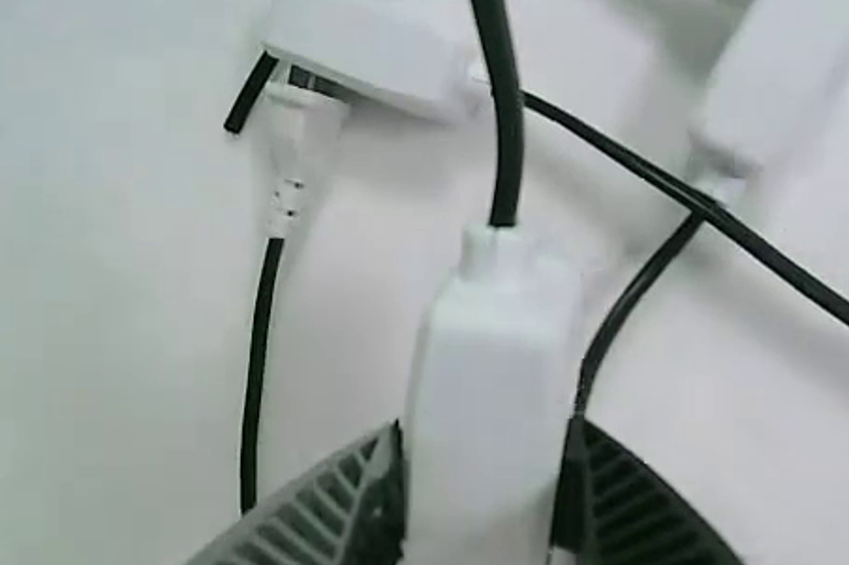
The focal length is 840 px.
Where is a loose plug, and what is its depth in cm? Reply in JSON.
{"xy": [305, 130], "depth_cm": 24.0}
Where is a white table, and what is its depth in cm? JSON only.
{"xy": [34, 318], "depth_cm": 26.7}
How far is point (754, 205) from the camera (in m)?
0.212
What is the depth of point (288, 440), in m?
0.239
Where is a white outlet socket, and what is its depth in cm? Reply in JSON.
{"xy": [483, 355], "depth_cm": 11.9}
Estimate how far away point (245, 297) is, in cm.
24.8
